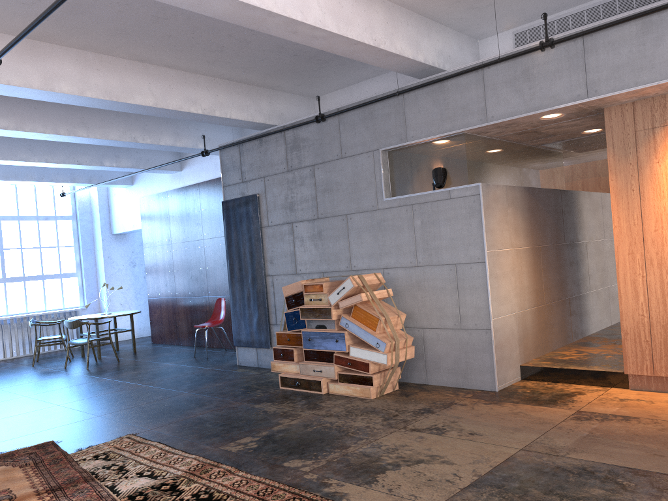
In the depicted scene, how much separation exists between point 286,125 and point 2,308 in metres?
8.37

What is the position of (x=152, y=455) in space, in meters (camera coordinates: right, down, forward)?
(-1.69, 1.57, 4.73)

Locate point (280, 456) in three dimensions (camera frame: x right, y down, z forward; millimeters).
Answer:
(-607, 1504, 4482)

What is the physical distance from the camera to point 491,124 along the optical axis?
585 cm

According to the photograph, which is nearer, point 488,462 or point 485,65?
point 488,462

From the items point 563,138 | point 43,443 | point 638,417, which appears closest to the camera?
point 638,417

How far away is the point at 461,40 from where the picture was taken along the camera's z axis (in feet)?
21.9

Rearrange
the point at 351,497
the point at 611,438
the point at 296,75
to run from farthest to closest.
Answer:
the point at 296,75
the point at 611,438
the point at 351,497

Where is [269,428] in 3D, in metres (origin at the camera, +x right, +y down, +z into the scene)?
(-0.81, 1.51, 5.27)

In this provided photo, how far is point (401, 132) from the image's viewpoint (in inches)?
256

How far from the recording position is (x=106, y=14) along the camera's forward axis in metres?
5.44

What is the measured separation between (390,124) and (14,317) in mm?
9657

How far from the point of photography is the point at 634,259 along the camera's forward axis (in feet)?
17.8

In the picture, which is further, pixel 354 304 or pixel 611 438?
pixel 354 304

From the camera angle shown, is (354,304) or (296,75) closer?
(354,304)

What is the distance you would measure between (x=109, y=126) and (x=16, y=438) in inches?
178

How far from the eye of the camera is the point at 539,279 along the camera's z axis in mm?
6825

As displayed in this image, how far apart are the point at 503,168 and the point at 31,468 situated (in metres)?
5.52

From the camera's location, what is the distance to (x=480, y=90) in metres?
5.83

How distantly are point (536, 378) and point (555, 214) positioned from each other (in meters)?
2.21

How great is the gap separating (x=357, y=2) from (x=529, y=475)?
423 centimetres

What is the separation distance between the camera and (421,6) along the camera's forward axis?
5.86m

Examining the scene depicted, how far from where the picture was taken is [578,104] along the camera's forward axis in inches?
207
